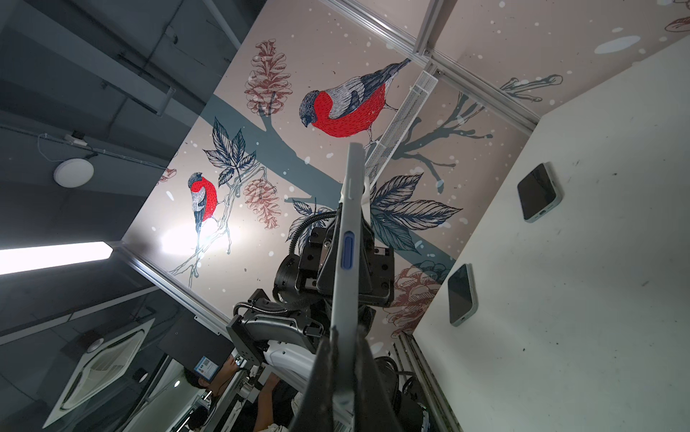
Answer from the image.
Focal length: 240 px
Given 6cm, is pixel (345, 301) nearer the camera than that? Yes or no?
No

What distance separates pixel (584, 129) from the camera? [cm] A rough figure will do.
50cm

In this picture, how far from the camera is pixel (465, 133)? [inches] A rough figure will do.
31in

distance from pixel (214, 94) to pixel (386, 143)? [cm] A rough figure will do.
60cm

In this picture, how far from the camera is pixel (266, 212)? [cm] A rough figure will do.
80cm

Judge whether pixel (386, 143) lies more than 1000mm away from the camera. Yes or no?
No

